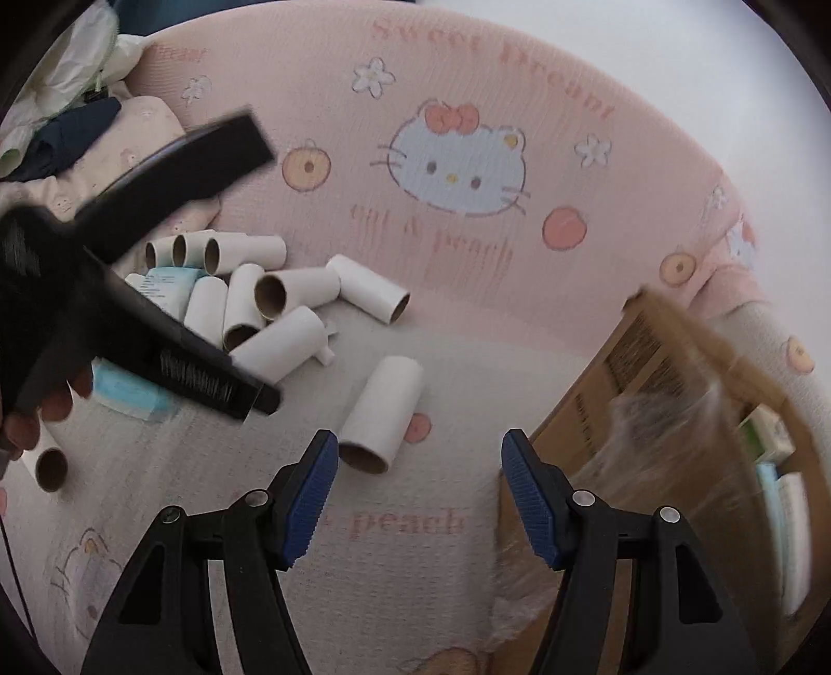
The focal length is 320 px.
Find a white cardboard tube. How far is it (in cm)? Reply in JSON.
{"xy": [370, 291], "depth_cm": 36.3}
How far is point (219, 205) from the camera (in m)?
0.387
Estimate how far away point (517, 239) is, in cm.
41.4
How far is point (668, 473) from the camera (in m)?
0.084
